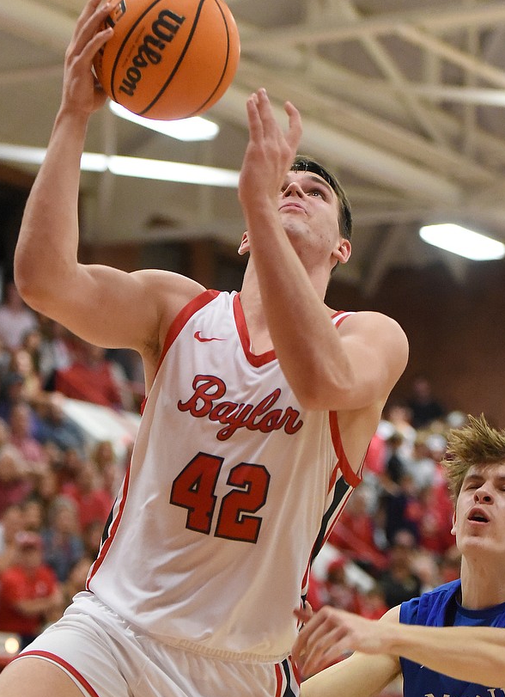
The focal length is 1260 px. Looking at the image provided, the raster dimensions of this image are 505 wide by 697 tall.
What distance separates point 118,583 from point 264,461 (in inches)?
19.1

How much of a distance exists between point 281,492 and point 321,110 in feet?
39.5

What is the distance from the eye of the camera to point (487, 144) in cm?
1696

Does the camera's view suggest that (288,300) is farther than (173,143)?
No

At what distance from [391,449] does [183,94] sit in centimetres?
1243

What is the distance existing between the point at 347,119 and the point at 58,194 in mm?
12280

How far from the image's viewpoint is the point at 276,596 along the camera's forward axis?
3178 mm

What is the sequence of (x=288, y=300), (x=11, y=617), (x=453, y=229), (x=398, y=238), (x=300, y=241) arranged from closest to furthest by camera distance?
1. (x=288, y=300)
2. (x=300, y=241)
3. (x=11, y=617)
4. (x=453, y=229)
5. (x=398, y=238)

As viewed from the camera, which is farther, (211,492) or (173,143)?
(173,143)

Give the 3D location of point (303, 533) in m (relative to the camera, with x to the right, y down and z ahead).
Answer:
(0.13, 0.47, 3.21)

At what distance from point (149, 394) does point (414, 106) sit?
11963 mm

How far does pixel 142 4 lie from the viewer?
328 centimetres

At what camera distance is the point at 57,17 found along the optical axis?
37.1ft

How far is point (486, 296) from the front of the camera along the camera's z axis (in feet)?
73.7

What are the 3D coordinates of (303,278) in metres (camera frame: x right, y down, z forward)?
(0.11, -0.16, 2.79)

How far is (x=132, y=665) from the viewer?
305 centimetres

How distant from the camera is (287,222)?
334 cm

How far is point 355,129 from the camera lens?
15.3 metres

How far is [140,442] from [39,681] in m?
0.70

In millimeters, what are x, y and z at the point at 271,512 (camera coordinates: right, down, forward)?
(48, 409, 3141)

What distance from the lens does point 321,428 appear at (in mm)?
3176

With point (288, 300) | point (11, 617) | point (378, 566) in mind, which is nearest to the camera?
point (288, 300)

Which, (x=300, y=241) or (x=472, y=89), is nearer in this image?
(x=300, y=241)
